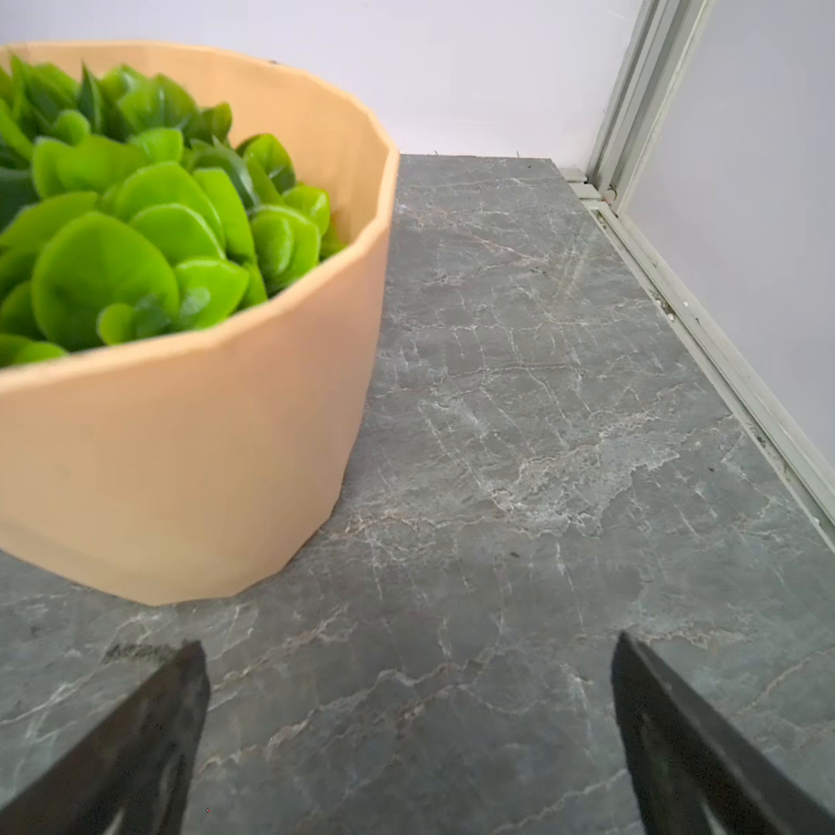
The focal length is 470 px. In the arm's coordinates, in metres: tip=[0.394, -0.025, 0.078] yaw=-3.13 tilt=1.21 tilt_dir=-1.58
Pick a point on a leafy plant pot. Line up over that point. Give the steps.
Leafy plant pot: pixel (147, 465)
Where the gripper would land: (396, 737)
Offset right in the picture: about -0.049 m
Offset up in the picture: about 0.021 m
Picture right, in the arm's axes = (cos(yaw), sin(yaw)) = (cos(-3.13), sin(-3.13)) = (-1.000, -0.012)
Picture up, in the arm's axes = (-sin(yaw), cos(yaw)) = (0.012, -1.000)
Move = offset right * picture right + offset up * picture up = -0.049 * (-1.000, -0.012) + 0.021 * (0.012, -1.000) = (0.049, -0.020) m
Target = tip + move = (0.394, -0.025) + (0.049, -0.020) = (0.443, -0.045) m
Distance to move = sqrt(0.049^2 + (-0.020)^2) = 0.053 m
Lined up before the move (within 0.02 m)? 0.053 >= 0.02, so no
